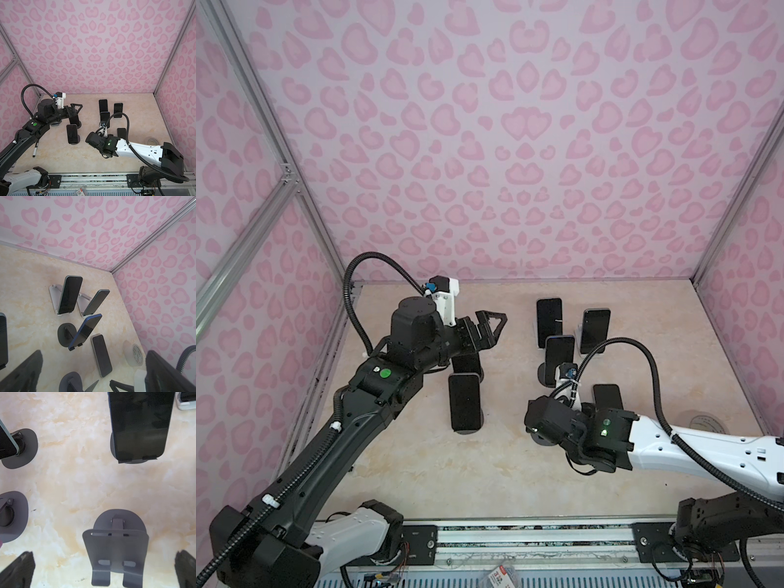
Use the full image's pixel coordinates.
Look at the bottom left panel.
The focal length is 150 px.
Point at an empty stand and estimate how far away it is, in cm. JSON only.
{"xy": [116, 549], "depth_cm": 14.6}
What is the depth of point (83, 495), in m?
0.26
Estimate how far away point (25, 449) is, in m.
0.30
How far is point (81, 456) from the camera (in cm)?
27.9
